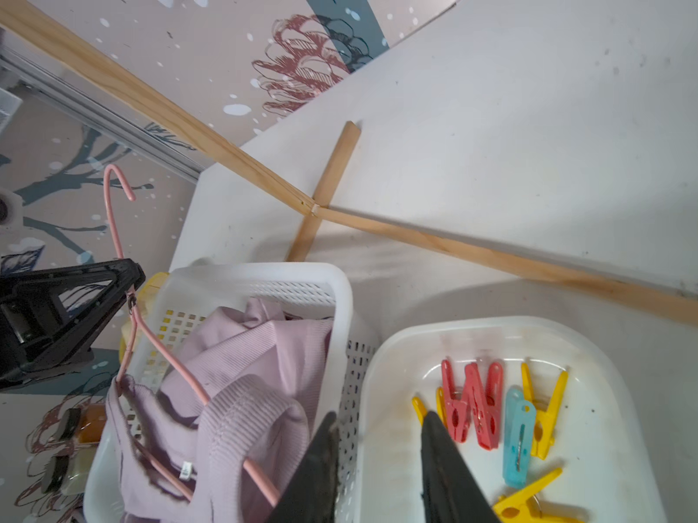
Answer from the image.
Input: As seen in the photo, which lies farther from the camera: pixel column 111, row 344 or the tray at pixel column 591, row 452?
A) the tray at pixel column 591, row 452
B) pixel column 111, row 344
Output: B
Input: If you measured from the camera, how much farther would pixel column 219, row 198 be than pixel column 492, row 371?
A) 0.824 m
B) 0.485 m
Output: B
Input: Depth comparison between pixel column 215, row 110 and pixel column 507, row 23: which is farther?
A) pixel column 215, row 110
B) pixel column 507, row 23
Output: A
Input: Quick one: depth of pixel column 63, row 81?
A) 0.677 m
B) 0.314 m
Output: A
